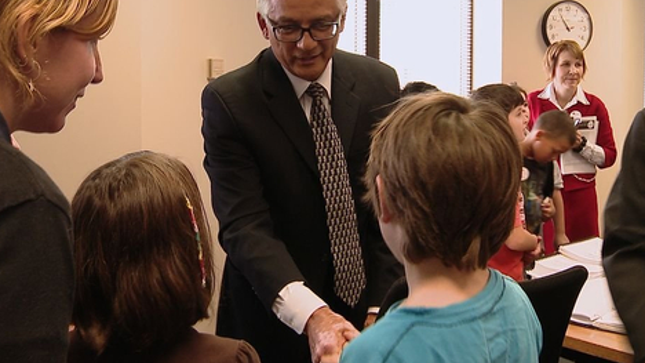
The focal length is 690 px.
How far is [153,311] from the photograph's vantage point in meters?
1.06

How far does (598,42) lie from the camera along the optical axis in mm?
5713

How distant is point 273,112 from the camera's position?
178 cm

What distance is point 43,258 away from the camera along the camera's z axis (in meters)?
0.71

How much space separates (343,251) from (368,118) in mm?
379

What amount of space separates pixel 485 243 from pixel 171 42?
8.66 feet

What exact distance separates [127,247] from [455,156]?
52cm

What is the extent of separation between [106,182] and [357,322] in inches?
37.1

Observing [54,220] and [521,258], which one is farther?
[521,258]

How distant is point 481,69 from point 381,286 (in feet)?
12.4

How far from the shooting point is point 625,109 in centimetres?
598

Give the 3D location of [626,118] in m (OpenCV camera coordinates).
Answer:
(2.62, -0.55, 6.01)

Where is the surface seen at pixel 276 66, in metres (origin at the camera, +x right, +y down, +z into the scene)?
(-0.12, -0.31, 1.83)

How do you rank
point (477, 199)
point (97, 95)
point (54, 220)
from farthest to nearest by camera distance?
point (97, 95) → point (477, 199) → point (54, 220)

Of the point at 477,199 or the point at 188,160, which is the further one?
the point at 188,160

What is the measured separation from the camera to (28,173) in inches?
28.3

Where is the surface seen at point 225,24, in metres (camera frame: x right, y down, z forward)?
(-0.51, -0.83, 3.59)

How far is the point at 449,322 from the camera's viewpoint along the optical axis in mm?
976

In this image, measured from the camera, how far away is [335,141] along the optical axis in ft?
5.91

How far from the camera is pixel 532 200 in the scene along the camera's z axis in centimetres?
267

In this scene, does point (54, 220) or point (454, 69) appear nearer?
point (54, 220)

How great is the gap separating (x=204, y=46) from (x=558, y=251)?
1.97 metres

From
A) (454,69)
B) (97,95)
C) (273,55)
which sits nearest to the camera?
(273,55)
